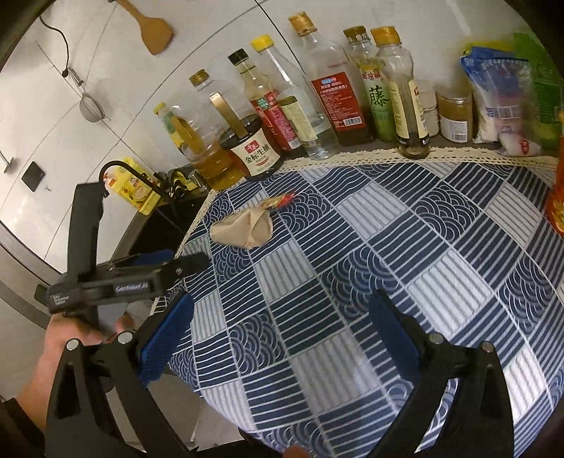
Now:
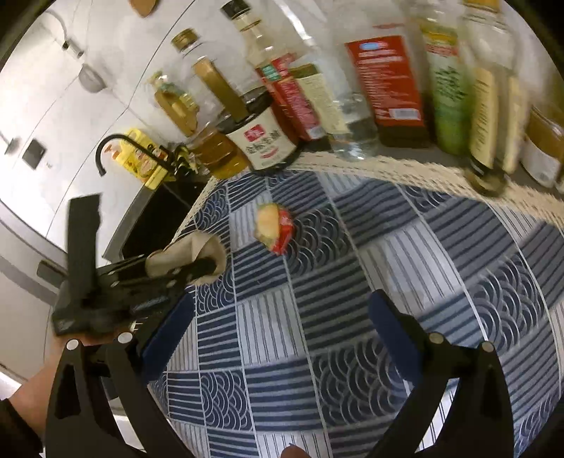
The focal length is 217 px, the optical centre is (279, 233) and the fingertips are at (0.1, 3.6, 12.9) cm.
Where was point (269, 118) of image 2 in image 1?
[262, 136]
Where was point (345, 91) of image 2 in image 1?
[313, 112]
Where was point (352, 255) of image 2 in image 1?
[332, 210]
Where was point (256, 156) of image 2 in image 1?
[253, 164]
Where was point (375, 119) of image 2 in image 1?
[334, 128]
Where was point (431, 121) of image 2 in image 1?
[371, 123]
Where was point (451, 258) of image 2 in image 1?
[397, 197]
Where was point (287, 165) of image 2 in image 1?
[275, 171]
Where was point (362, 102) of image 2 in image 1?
[324, 119]
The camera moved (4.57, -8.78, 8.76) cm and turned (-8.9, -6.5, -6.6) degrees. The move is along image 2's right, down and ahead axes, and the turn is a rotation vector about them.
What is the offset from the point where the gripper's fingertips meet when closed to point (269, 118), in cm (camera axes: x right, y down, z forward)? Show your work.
Same point in image 1: (262, 136)
Lens distortion: large, but it mostly cancels out here
Corrected for the turn = (262, 136) rotated by (8.9, 6.5, 6.6) degrees = (301, 92)
Disparity in x = 301 - 269 = 32 px
Pixels from centre = 301 - 279 = 22 px
Depth = (focal length × move right - pixels from centre × move ahead) / disparity = (217 × 4.57 - 22 × 8.76) / 32 = (991.69 - 192.72) / 32 = 798.97 / 32 = 25.0 cm
Right of the camera ≈ -1.3 cm
Down from the camera ≈ -14.7 cm
From the fingertips = (right, down, depth) - fingertips = (-1.3, -14.7, 25.0) - (0.1, 3.6, 12.9) = (-1.4, -18.3, 12.1) cm
Is that point where the fingertips would close? no
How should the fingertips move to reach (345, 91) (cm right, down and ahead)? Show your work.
Same point in image 1: (313, 112)
Lens distortion: large, but it mostly cancels out here
Corrected for the turn = (313, 112) rotated by (8.9, 6.5, 6.6) degrees = (362, 66)
Disparity in y = 66 - 91 = -25 px
Pixels from centre = 66 - 233 = -167 px
Depth = (focal length × move down - pixels from centre × move ahead) / disparity = (217 × (-8.78) - (-167) × 8.76) / (-25) = (-1905.26 - (-1462.92)) / (-25) = -442.34 / (-25) = 17.7 cm
Right of the camera ≈ 6.7 cm
Down from the camera ≈ -14.4 cm
From the fingertips = (right, down, depth) - fingertips = (6.7, -14.4, 17.7) - (0.1, 3.6, 12.9) = (6.6, -18.0, 4.8) cm
Is that point where the fingertips would close? no
